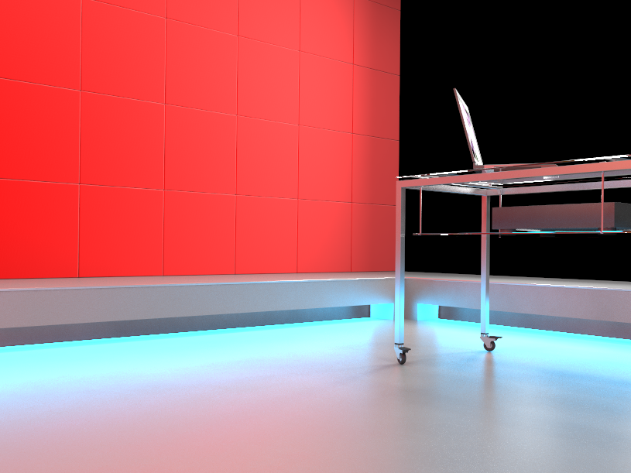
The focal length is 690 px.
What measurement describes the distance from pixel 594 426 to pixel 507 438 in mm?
271

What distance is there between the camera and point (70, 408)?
177 centimetres

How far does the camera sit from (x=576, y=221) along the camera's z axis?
2169 millimetres

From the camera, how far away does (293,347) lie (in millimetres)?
2916

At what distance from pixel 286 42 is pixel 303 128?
57 cm

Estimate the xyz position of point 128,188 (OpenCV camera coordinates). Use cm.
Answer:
(-105, -27, 384)

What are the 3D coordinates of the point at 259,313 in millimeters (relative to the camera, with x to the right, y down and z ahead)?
(-300, 412, 3684)

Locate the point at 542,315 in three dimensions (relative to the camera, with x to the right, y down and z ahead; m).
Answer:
(1.21, 0.42, 3.66)

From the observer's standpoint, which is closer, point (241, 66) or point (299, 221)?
point (241, 66)

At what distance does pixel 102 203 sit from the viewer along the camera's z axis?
3739 millimetres

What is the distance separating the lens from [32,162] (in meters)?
3.50

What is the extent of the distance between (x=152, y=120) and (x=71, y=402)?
2.39 metres

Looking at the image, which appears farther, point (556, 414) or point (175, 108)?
point (175, 108)

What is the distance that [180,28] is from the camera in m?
4.06

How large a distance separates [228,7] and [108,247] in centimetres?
168

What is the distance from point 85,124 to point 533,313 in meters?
2.55

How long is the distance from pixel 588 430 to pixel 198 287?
6.56ft

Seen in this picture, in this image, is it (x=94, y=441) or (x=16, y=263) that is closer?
(x=94, y=441)

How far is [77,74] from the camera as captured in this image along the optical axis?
3.66m

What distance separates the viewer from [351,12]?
4962 millimetres

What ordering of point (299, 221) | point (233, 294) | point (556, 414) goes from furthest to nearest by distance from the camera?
1. point (299, 221)
2. point (233, 294)
3. point (556, 414)

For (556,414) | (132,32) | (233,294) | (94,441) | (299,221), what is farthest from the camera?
(299,221)

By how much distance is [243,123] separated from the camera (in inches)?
171
